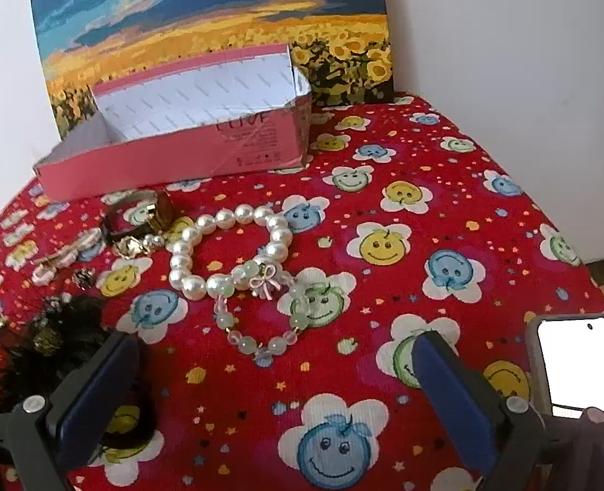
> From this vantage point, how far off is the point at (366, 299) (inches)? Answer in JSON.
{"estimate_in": 6.3}
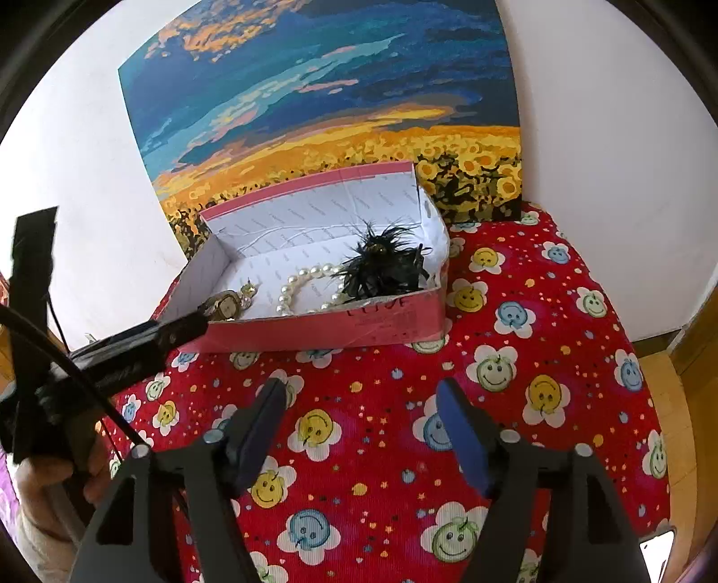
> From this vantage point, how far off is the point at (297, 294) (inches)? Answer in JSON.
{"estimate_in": 10.7}
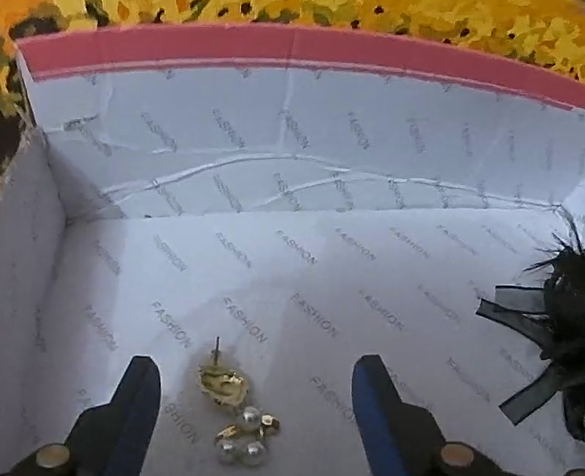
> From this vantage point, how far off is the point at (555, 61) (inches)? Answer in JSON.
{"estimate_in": 7.3}
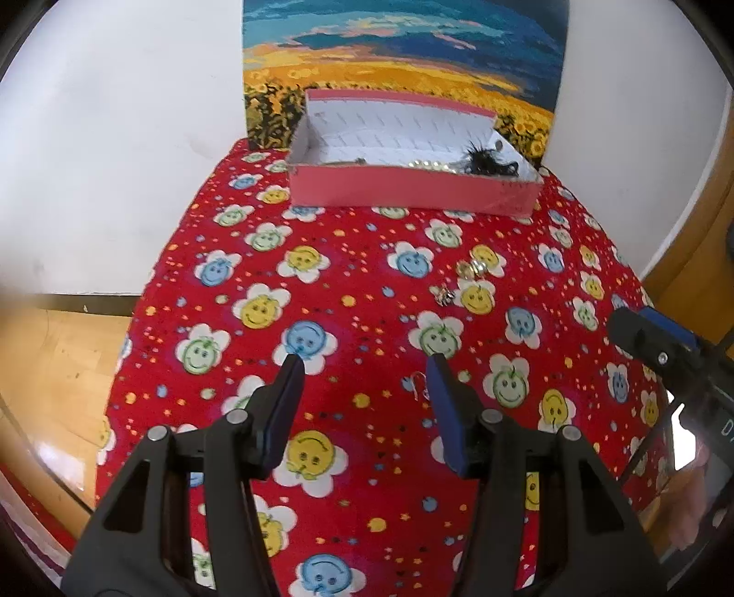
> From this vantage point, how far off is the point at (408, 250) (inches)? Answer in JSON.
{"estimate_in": 9.3}
